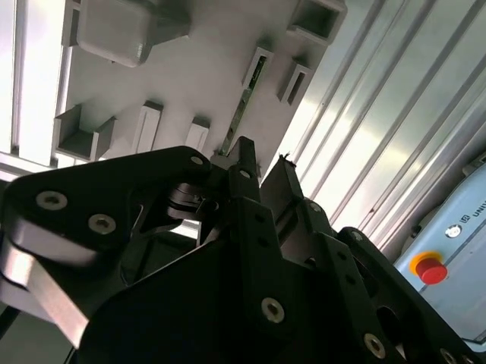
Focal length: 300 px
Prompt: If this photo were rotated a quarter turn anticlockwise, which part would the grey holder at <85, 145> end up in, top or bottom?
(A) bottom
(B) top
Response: (A) bottom

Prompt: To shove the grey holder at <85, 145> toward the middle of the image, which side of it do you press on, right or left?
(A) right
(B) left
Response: (B) left

